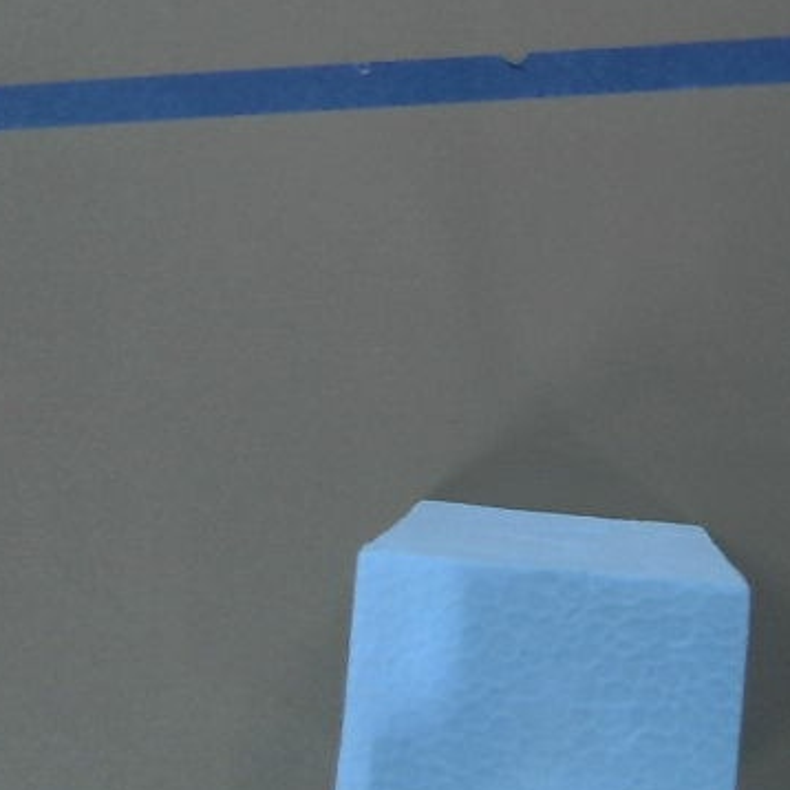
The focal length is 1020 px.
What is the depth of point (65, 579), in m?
0.226
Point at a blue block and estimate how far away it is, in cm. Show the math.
Pixel: (546, 663)
Opposite edges: (350, 675), (741, 711)
Size in the image = √((741 - 350)² + (711 - 675)²) = 393 px
True size ≈ 5.9 cm
Depth = focal length × true size / size in the image = 1020 × 5.9 / 393 = 15.3 cm
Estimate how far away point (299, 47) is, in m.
0.226
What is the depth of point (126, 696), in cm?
22.5
